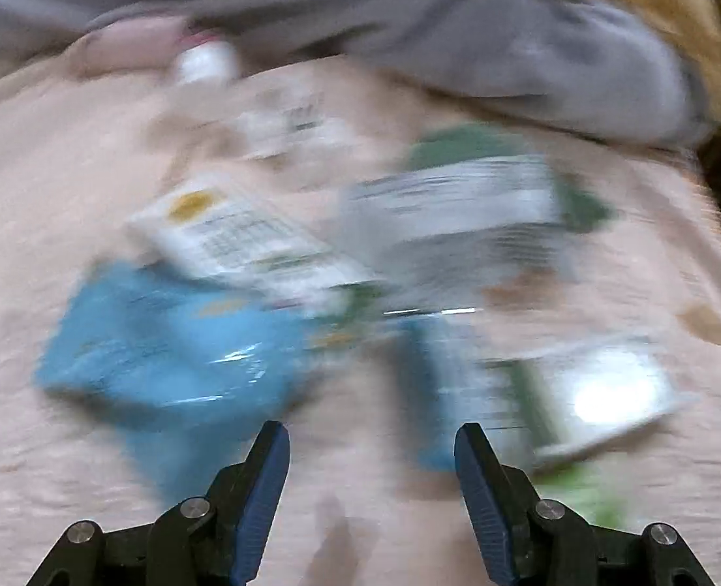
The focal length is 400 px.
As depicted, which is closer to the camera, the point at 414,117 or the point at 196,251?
the point at 196,251

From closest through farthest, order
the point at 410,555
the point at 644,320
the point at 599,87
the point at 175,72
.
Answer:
1. the point at 410,555
2. the point at 644,320
3. the point at 599,87
4. the point at 175,72

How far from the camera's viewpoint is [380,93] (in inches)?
12.33

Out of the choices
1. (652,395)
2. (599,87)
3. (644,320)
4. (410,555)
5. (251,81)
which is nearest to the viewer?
(410,555)

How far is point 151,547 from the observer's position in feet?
0.191

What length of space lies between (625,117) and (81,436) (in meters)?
0.425

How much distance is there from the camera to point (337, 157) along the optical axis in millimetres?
246

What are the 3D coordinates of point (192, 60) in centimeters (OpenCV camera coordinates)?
(-12.9, -18.3, 25.4)

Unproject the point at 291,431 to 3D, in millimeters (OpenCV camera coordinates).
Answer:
(-28, 56, 156)

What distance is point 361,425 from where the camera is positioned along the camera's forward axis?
0.161 m

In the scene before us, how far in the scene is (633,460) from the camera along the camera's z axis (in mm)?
155

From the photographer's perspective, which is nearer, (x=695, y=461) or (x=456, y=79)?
(x=695, y=461)

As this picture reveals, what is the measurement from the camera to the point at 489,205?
19.2 cm

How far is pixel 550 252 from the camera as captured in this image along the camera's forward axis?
0.641 ft

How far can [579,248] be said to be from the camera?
24.4cm

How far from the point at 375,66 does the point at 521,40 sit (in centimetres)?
12.8

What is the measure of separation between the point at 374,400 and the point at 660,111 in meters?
0.350

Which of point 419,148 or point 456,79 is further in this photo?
point 456,79

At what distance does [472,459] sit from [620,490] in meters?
0.118

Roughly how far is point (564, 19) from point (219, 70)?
26.3cm

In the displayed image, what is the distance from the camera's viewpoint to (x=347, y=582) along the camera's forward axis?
12.0cm

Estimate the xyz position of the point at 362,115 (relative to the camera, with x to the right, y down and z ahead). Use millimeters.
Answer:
(1, -142, 298)

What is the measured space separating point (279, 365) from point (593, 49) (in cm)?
29.5
